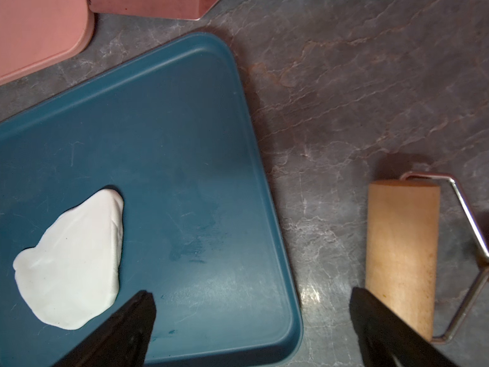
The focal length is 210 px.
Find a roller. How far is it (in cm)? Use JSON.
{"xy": [413, 193], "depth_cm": 12.8}
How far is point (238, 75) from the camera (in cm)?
17.5
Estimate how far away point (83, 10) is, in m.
0.209
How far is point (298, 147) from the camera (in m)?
0.177
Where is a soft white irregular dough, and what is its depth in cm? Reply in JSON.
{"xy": [67, 271], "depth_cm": 21.8}
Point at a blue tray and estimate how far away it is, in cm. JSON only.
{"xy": [149, 130], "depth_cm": 19.9}
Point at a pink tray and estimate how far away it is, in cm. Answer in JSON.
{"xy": [12, 36], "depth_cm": 22.7}
